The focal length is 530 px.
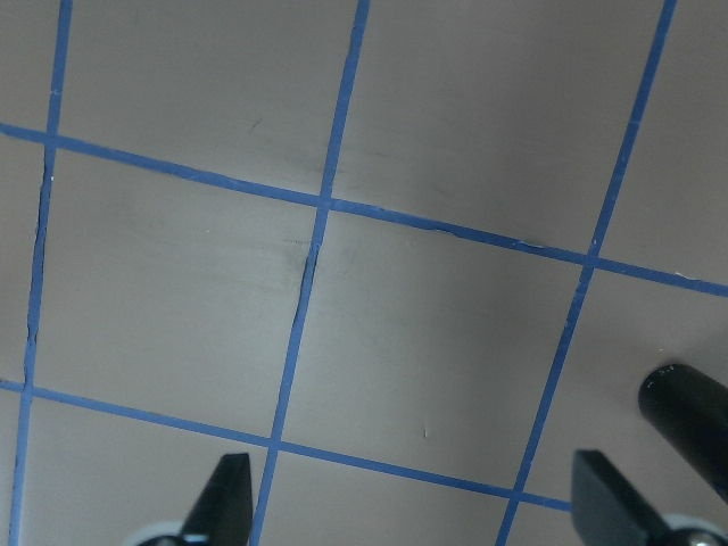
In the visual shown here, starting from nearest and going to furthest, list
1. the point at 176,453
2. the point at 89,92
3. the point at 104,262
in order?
the point at 89,92
the point at 104,262
the point at 176,453

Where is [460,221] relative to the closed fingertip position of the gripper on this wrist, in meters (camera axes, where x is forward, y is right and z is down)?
(0.303, 0.068, -0.103)

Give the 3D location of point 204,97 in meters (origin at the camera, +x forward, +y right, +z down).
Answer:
(0.446, -0.140, -0.148)

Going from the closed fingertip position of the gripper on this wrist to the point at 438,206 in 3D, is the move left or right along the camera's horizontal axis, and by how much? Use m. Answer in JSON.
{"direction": "right", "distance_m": 0.049}

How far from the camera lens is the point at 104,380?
500 mm

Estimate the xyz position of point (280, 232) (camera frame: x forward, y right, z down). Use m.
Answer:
(0.468, -0.079, -0.035)

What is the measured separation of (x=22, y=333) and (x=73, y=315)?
0.054m

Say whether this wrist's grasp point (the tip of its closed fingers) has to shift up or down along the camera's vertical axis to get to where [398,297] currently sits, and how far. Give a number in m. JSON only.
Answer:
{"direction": "up", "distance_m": 0.035}

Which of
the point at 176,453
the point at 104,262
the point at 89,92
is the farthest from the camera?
the point at 176,453

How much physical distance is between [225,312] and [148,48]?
23.5 centimetres

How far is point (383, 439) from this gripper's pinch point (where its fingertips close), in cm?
36.1

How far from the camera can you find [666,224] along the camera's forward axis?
46.0 centimetres

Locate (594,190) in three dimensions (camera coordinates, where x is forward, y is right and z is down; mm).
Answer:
(455, 195, -71)

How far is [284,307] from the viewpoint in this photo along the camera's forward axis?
482 millimetres

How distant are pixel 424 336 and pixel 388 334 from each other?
34mm

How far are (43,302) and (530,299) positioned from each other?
0.447 metres

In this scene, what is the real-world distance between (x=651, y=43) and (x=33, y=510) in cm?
72.3

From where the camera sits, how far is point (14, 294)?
0.485m

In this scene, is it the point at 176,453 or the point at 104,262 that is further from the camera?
the point at 176,453

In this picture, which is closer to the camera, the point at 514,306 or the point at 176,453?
the point at 514,306

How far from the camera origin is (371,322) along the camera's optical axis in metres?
0.483

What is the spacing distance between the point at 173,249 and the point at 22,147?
0.156m

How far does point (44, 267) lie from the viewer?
1.572 feet

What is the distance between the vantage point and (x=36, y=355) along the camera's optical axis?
497 millimetres

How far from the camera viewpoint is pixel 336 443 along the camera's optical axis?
0.508 m

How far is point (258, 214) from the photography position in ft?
1.526

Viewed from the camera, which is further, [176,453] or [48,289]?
[176,453]
